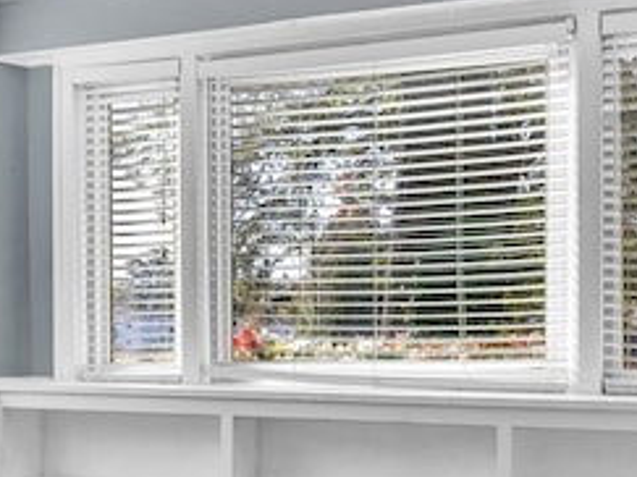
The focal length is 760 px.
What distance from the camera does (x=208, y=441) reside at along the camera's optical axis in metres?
3.31

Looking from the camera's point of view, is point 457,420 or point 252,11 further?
point 252,11

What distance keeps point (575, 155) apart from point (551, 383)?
87 centimetres

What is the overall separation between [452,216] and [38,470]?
2240 millimetres

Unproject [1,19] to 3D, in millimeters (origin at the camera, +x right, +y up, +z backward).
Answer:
(-1472, 998, -3628)

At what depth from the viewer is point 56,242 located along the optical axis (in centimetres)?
356

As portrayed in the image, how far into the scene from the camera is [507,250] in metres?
3.00

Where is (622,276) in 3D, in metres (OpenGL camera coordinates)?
(1.14, -0.15, -2.85)

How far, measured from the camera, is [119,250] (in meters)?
3.57

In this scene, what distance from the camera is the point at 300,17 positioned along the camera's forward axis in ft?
10.5

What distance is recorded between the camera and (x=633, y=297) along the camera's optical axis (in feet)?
9.30

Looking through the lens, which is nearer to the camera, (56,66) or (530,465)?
(530,465)

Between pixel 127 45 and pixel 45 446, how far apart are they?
1.90 m

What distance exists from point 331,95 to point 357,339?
1037 millimetres

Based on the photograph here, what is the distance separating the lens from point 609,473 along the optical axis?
112 inches

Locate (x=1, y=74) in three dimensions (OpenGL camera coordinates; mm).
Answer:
(-1491, 754, -3648)

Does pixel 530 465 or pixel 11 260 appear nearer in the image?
pixel 530 465

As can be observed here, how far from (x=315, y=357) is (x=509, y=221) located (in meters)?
0.98

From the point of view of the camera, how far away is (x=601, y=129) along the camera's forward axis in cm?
290

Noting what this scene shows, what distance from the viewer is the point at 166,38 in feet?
11.1

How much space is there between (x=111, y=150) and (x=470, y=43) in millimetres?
1714
